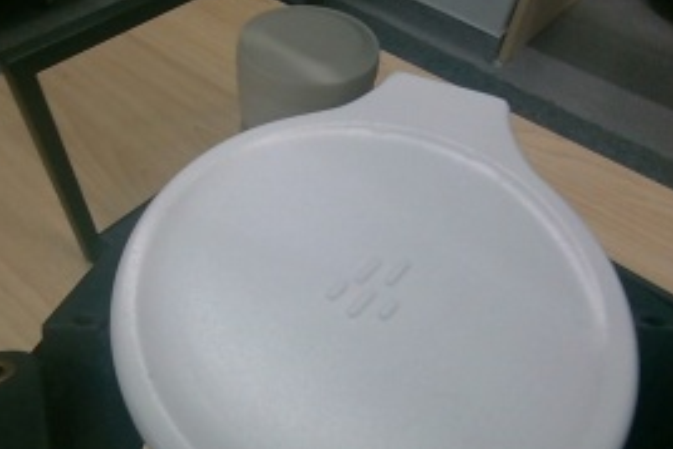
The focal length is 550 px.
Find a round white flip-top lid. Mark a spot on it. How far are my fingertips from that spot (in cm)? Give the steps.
Where the fingertips would meet: pixel (333, 258), depth ~ 11.2 cm
Round white flip-top lid: pixel (375, 334), depth ~ 7.1 cm
Ahead = object depth - fingertip depth = 7.1 - 11.2 = -4.1 cm
Right of the fingertips ~ 0.2 cm
Down from the fingertips ~ 0.8 cm
Distance = sqrt(ahead**2 + right**2 + down**2) = sqrt((-4.1)**2 + 0.2**2 + 0.8**2) = 4.2 cm
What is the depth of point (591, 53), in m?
1.778
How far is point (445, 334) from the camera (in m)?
0.071
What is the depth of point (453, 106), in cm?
10.1
